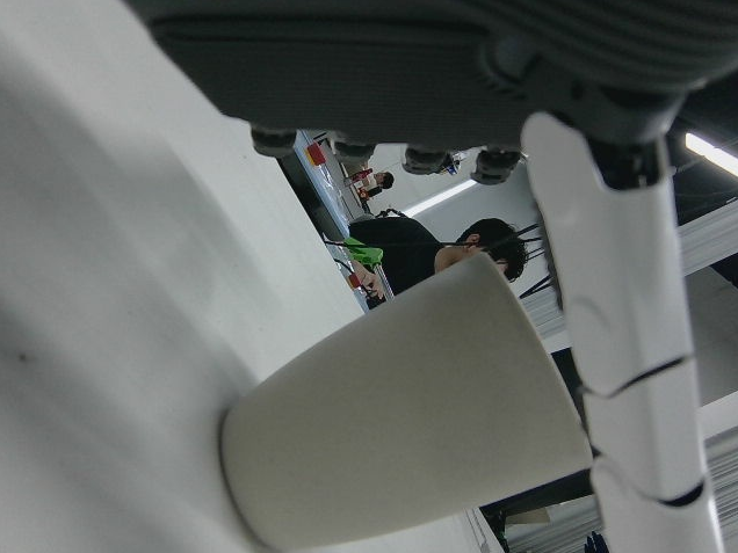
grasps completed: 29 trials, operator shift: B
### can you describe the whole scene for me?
A tilted close-up shows a plain white cup on a white surface, with a dark and white robotic hand around it. Behind it, a dark-haired person in black is near a table, and another person is further back. The room is indoors with bright strip lights overhead.

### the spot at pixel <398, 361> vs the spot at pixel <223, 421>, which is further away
the spot at pixel <223, 421>

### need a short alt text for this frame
Robot hand beside a white cup

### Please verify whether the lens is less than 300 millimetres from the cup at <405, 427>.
yes

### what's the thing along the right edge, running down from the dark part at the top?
It's a white, jointed robot finger with dark gaps between its segments.

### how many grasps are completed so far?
29 trials

